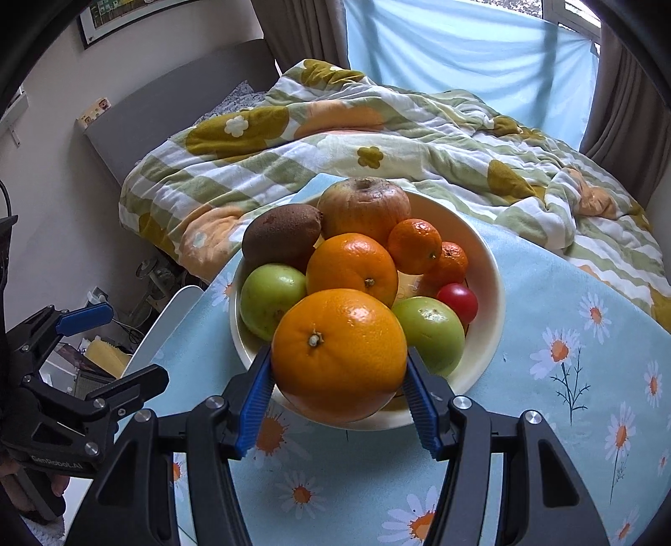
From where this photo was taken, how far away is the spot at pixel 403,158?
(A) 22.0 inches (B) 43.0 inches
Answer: A
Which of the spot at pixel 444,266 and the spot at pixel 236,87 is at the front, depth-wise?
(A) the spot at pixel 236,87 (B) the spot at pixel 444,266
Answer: B
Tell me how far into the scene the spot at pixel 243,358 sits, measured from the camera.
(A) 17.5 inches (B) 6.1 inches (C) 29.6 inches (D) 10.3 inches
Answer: B
